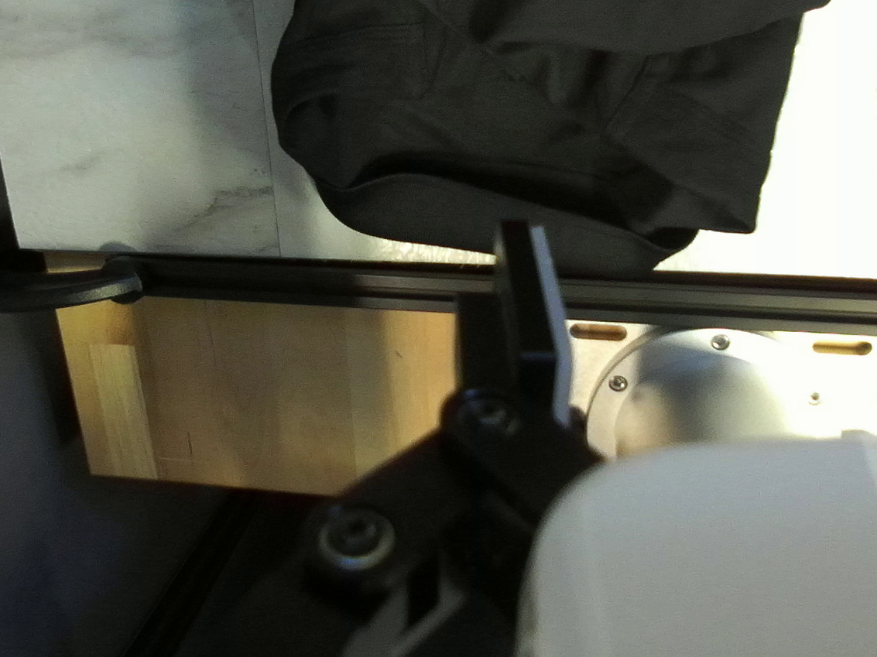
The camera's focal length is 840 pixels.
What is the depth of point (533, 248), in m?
0.130
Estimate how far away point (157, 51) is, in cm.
42.5
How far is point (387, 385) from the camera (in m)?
0.484
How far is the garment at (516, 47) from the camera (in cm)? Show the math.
True span ≈ 21.4 cm
Opposite edges: (279, 47), (793, 47)
Span in pixels = 793 − 279 = 514 px
Depth = focal length × true span ÷ span in pixels = 840 × 21.4 ÷ 514 = 35.0 cm
